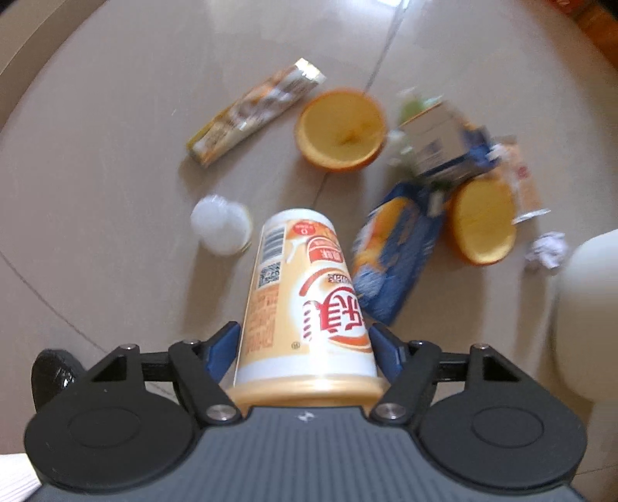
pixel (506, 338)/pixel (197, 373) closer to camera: pixel (197, 373)
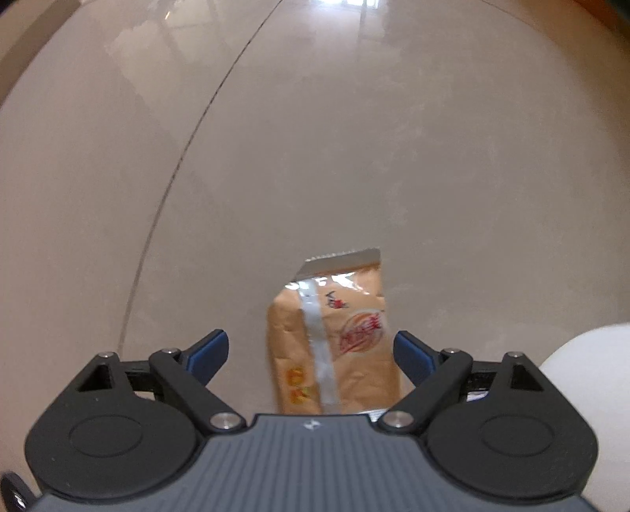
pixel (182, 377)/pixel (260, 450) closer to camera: pixel (260, 450)
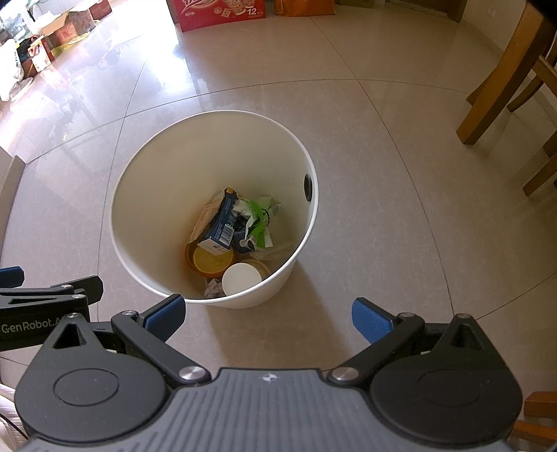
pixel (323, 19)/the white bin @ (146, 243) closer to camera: the white bin @ (146, 243)
